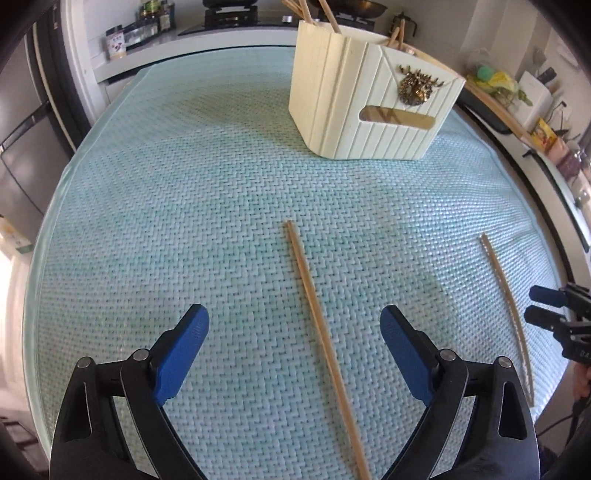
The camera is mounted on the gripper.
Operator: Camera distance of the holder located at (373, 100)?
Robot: 154 millimeters
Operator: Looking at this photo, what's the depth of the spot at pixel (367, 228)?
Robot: 180 millimeters
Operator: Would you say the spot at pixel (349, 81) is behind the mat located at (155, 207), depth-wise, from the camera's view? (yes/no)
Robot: No
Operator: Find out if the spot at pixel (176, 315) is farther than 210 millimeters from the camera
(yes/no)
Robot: No
